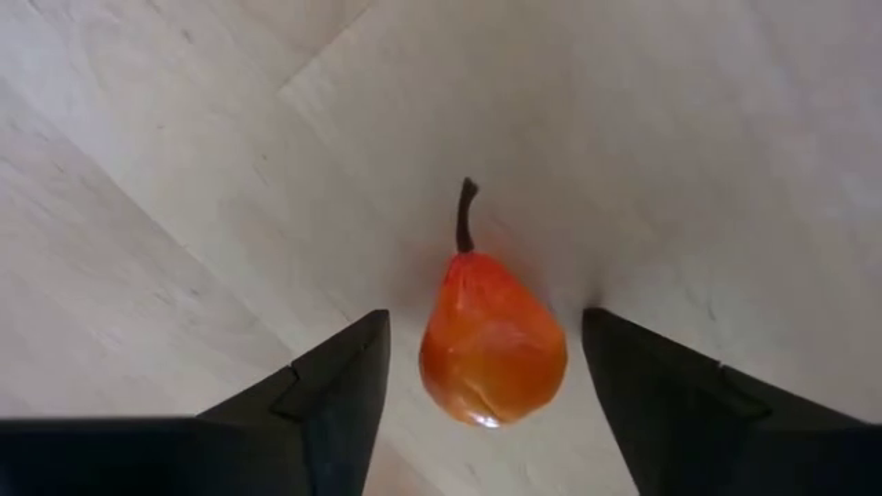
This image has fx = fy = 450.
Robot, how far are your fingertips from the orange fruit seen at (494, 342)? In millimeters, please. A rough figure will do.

Approx. 24 mm

